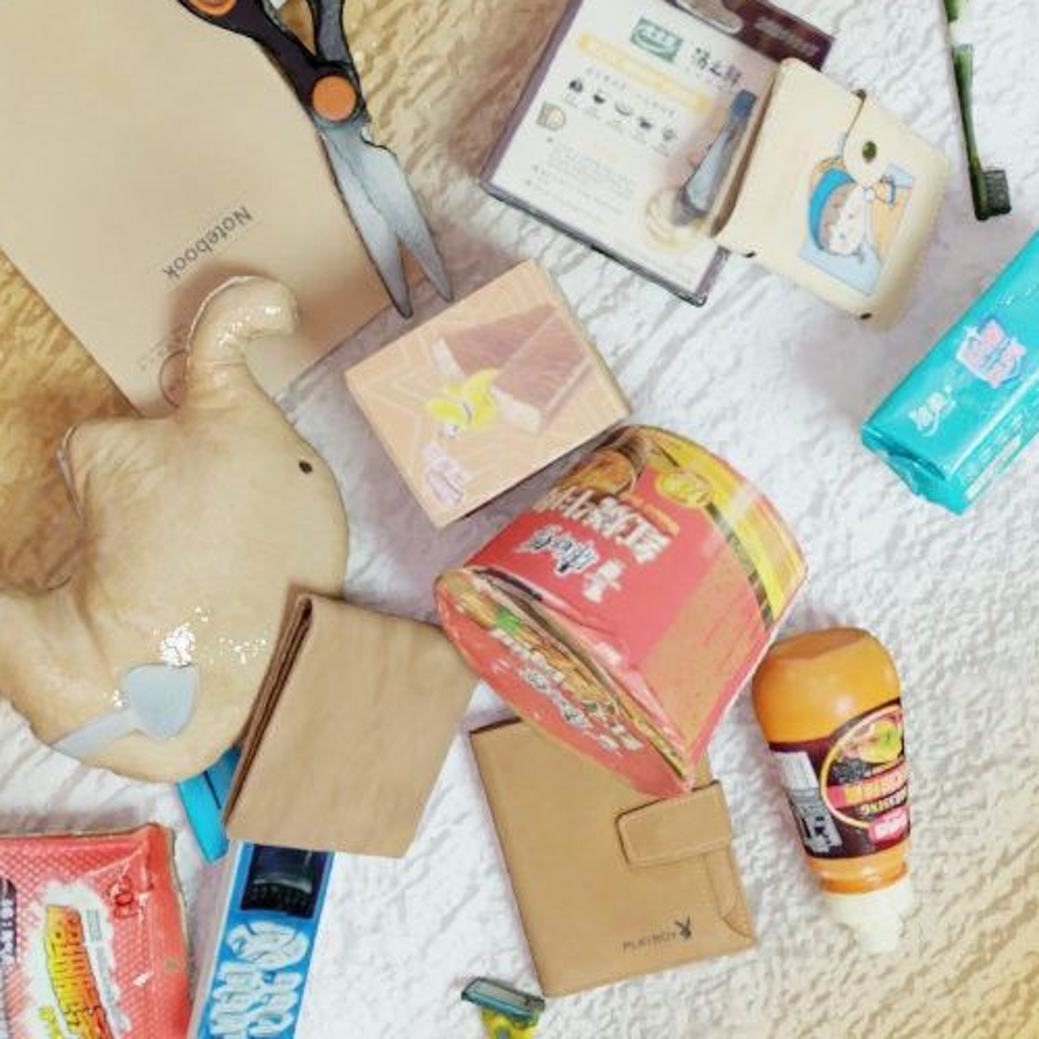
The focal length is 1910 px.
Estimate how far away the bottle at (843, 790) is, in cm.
85.7
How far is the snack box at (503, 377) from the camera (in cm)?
82.8
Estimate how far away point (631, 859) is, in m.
0.86
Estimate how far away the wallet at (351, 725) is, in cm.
85.3
